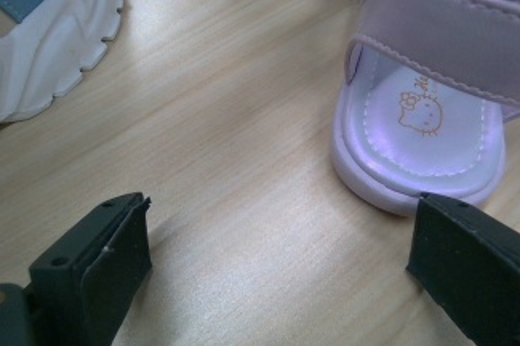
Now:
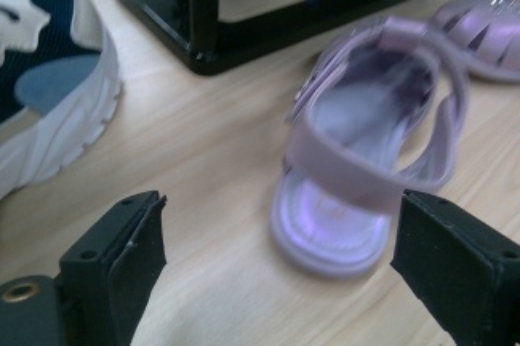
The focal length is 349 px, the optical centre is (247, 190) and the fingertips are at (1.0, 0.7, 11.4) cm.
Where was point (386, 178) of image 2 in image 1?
out of view
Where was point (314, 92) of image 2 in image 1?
out of view
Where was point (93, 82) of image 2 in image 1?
out of view
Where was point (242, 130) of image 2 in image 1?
[282, 40]
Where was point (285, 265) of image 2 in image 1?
[358, 203]
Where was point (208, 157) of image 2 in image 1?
[241, 76]
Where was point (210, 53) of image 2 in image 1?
out of view
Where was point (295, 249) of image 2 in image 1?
[371, 180]
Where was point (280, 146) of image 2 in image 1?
[335, 56]
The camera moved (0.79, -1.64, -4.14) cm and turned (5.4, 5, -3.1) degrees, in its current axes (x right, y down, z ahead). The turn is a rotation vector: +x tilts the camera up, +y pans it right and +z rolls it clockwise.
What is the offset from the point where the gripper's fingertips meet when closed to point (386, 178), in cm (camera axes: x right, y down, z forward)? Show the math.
Same point in image 1: out of view, so can't triangulate
Depth by eye ≈ 10.5 cm
Right of the camera = (x - centre x) × depth / focal length = (386 - 247) × 10.5 / 349 = 4.2 cm
Down from the camera = (y - centre y) × depth / focal length = (178 - 190) × 10.5 / 349 = -0.4 cm
Offset = (right, down, depth) - fingertips = (4.2, -0.4, 10.5) - (1.0, 0.7, 11.4) = (3.2, -1.1, -0.9) cm
Between the fingers? maybe
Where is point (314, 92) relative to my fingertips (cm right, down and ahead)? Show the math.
Same point in image 1: out of view, so can't triangulate
Depth by eye ≈ 15.2 cm
Right of the camera = (x - centre x) × depth / focal length = (314 - 247) × 15.2 / 349 = 2.9 cm
Down from the camera = (y - centre y) × depth / focal length = (92 - 190) × 15.2 / 349 = -4.3 cm
Offset = (right, down, depth) - fingertips = (2.9, -4.3, 15.2) - (1.0, 0.7, 11.4) = (1.9, -5.0, 3.8) cm
Between the fingers? no
